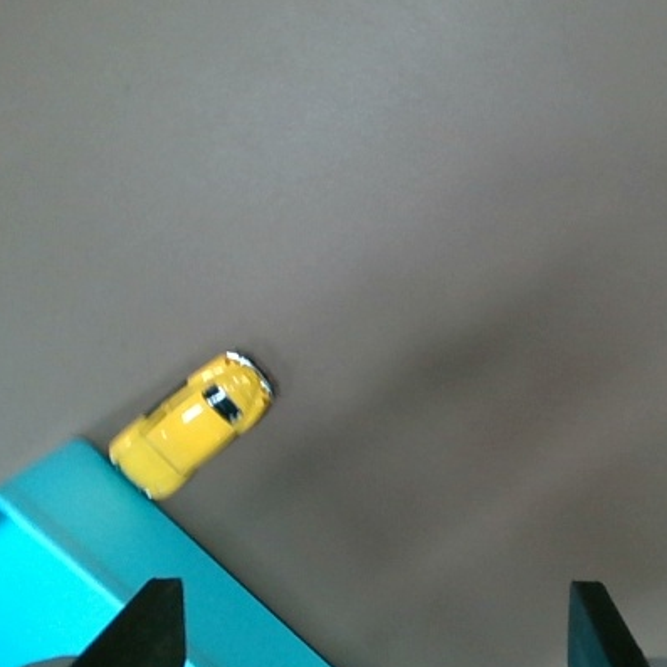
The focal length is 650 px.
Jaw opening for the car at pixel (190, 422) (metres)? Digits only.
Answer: 0.043
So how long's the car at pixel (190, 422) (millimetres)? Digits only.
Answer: 108
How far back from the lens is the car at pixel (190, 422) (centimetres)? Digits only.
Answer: 38.5
